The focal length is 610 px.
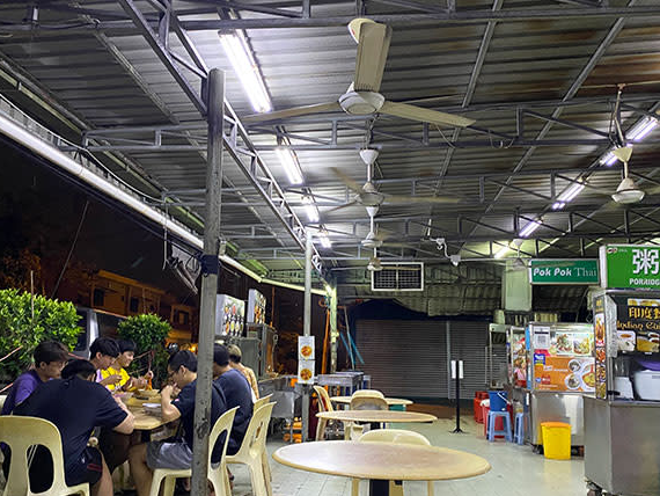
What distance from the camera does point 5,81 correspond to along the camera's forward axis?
655cm

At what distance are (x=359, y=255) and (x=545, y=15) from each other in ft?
35.0

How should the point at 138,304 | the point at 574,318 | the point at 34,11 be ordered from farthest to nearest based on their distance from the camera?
the point at 574,318
the point at 138,304
the point at 34,11

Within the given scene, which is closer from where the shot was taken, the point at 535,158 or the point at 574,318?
the point at 535,158

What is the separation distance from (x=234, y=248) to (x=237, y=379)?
9.88m

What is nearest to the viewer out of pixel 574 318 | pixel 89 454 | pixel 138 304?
pixel 89 454

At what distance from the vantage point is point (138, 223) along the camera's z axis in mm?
10105

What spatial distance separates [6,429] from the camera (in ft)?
12.0

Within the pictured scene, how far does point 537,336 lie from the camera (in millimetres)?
10820

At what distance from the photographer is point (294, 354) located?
811 inches

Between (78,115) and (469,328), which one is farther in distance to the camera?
(469,328)

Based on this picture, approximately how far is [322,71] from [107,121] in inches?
119

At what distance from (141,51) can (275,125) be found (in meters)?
2.09

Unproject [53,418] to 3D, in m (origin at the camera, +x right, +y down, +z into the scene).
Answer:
(-1.78, 1.10, 3.89)

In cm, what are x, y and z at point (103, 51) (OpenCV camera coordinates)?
(-226, -196, 605)

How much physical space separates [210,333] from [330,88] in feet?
11.7

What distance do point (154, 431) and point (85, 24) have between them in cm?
373

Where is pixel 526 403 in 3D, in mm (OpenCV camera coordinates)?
(3509, 2787, 10863)

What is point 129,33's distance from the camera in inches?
192

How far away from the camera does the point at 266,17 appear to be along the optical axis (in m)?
5.31

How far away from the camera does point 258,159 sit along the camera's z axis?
7859 millimetres

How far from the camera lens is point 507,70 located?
6.51 meters

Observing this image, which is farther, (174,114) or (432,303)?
(432,303)
